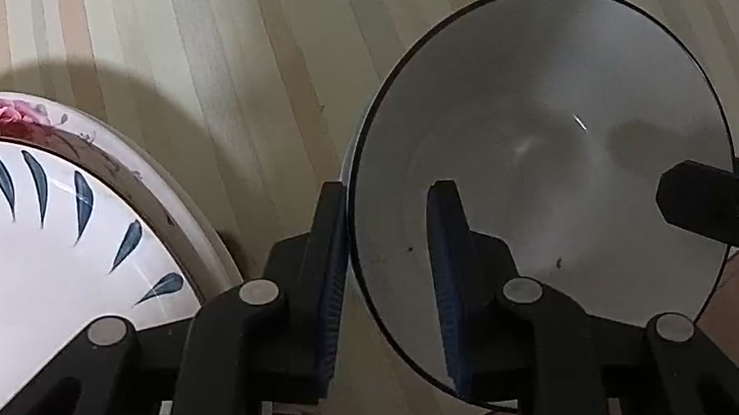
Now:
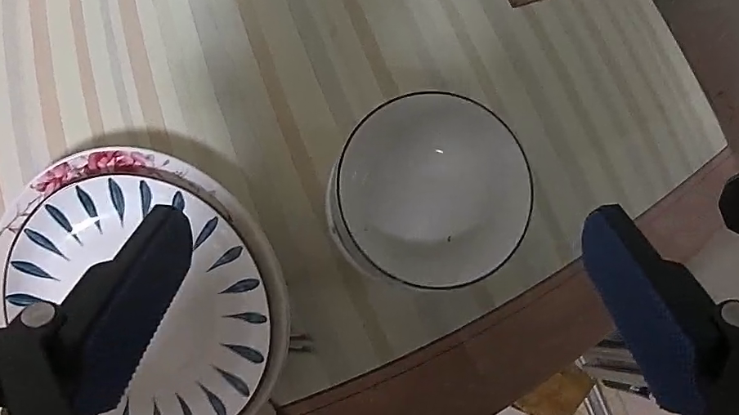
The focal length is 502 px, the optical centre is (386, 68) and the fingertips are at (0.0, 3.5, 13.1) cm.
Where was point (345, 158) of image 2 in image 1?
[378, 116]
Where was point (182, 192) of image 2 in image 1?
[83, 174]
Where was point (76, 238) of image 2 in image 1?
out of view
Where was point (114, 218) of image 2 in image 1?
[2, 208]
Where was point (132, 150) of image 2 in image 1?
[16, 99]
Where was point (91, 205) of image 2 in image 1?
out of view
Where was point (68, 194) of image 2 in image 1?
out of view
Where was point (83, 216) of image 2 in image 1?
out of view
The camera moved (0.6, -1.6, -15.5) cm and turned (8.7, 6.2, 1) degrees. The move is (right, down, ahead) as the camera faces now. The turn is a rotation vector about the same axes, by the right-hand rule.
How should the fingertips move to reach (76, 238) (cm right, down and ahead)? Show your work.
In image 1: out of view, so can't triangulate
Depth by eye ≈ 27.0 cm
Right of the camera ≈ -20.4 cm
Down from the camera ≈ 11.1 cm
From the fingertips = (right, down, depth) - fingertips = (-20.4, 11.1, 27.0) - (0.0, 3.5, 13.1) = (-20.4, 7.6, 13.9) cm
Would the fingertips close on that exact spot? no
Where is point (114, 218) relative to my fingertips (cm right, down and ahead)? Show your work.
In image 1: (2, 208)
Lens distortion: too large to triangulate
Depth by eye ≈ 28.2 cm
Right of the camera ≈ -17.8 cm
Down from the camera ≈ 9.8 cm
From the fingertips = (right, down, depth) - fingertips = (-17.8, 9.8, 28.2) - (0.0, 3.5, 13.1) = (-17.8, 6.3, 15.1) cm
Would the fingertips close on that exact spot? no
